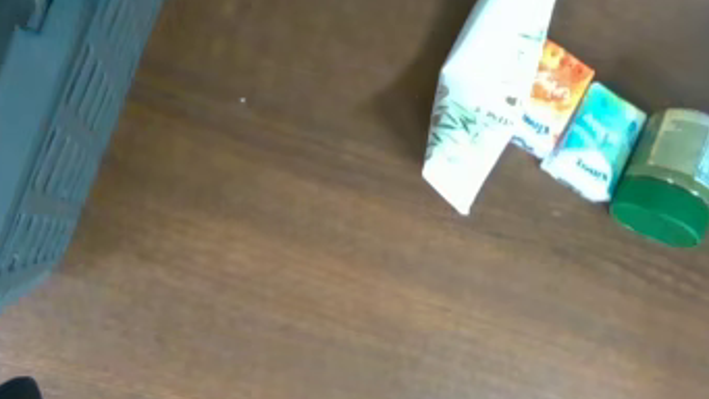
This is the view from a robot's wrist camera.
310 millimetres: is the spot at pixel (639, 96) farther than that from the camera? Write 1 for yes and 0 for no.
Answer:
1
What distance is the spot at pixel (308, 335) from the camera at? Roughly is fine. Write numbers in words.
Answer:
four hundred sixty-six millimetres
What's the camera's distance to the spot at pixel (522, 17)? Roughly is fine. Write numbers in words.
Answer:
four hundred sixty-six millimetres
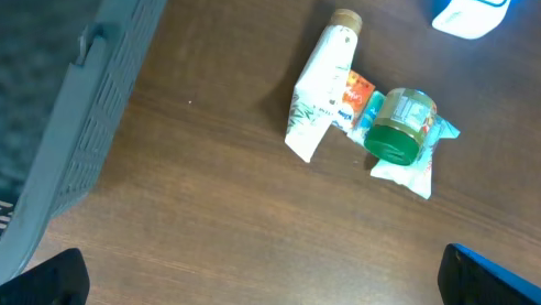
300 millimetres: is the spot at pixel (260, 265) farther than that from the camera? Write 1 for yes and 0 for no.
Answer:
1
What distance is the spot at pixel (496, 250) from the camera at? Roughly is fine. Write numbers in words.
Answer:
five hundred forty-nine millimetres
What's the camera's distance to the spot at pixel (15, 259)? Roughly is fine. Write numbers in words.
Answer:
one hundred seventy-seven millimetres
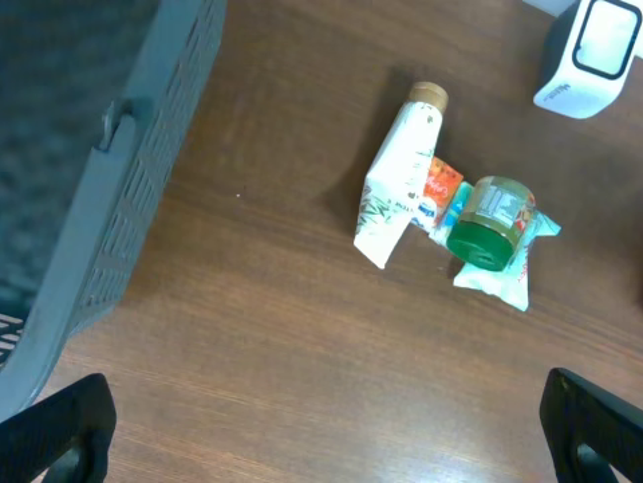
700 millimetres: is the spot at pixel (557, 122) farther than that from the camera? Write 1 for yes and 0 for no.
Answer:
0
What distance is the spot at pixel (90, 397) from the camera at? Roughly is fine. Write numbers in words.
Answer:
eighty-eight millimetres
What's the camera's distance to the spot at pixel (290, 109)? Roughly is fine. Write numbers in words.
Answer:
four hundred ninety-seven millimetres
